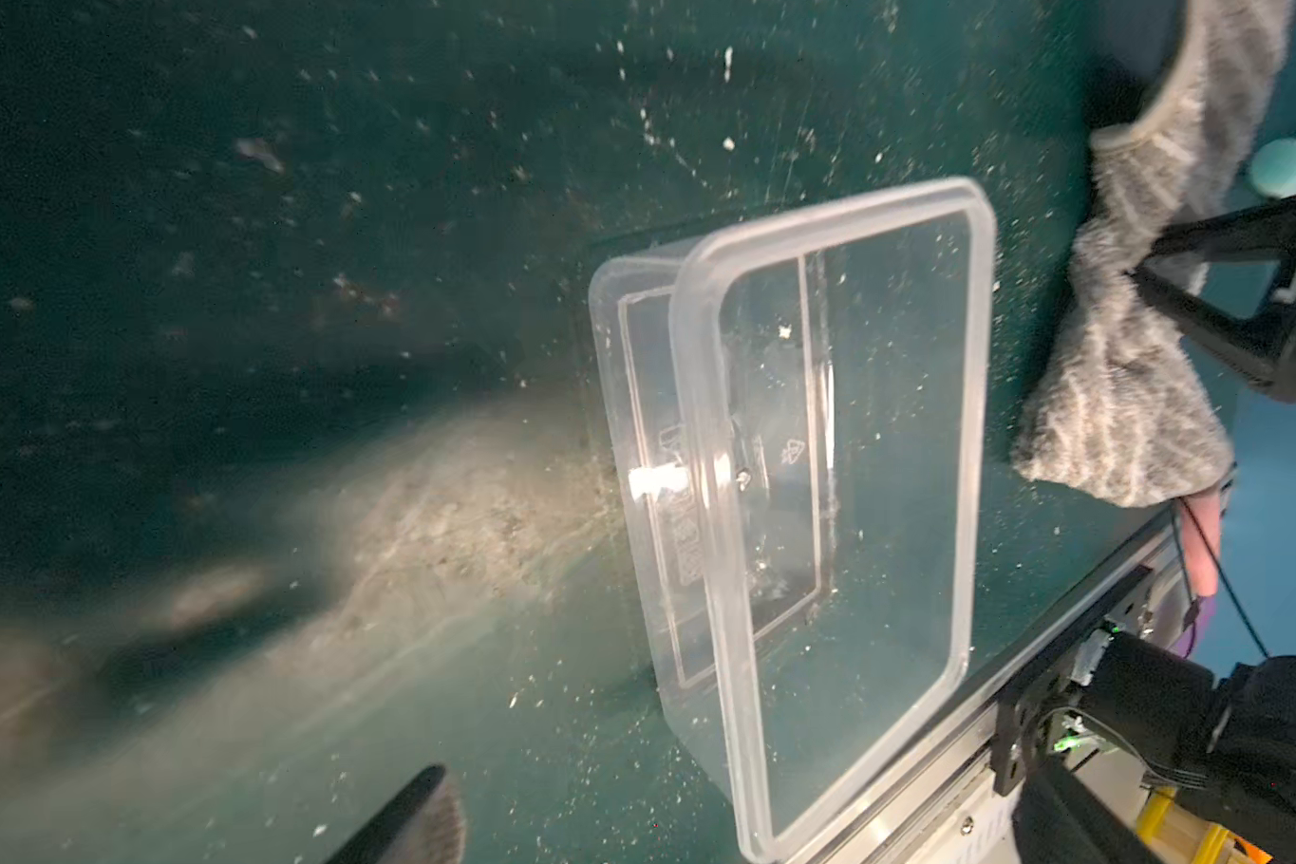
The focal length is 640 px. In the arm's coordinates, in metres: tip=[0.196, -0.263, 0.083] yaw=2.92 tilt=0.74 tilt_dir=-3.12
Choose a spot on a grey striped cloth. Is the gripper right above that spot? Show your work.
Grey striped cloth: pixel (1128, 369)
Where the gripper would land: (536, 582)
Offset right in the picture ≈ 0.266 m
Offset up in the picture ≈ 0.009 m
Picture right, in the arm's axes = (cos(yaw), sin(yaw)) = (cos(2.92), sin(2.92)) = (-0.976, 0.220)
Picture up, in the arm's axes = (-sin(yaw), cos(yaw)) = (-0.220, -0.976)
Move = offset right × picture right + offset up × picture up = 0.266 × (-0.976, 0.220) + 0.009 × (-0.220, -0.976) = (-0.262, 0.050) m
Target = tip + move = (0.196, -0.263) + (-0.262, 0.050) = (-0.066, -0.213) m
Distance to move = √((-0.262)² + 0.050²) = 0.267 m
Lined up (within 0.02 m)? 0.267 ≥ 0.02, so no
